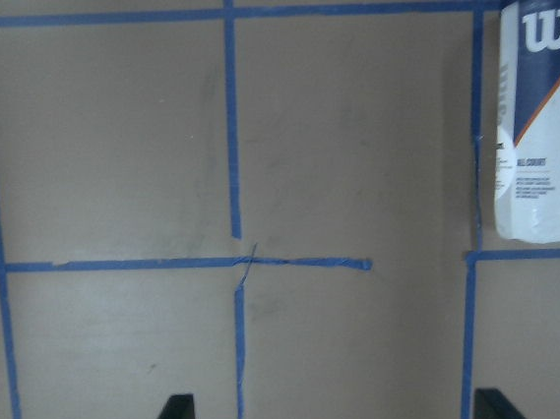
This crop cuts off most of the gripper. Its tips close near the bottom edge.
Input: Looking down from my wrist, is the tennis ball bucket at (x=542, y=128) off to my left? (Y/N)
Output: N
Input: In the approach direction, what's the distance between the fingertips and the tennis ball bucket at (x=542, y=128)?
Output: 24.2 cm forward.
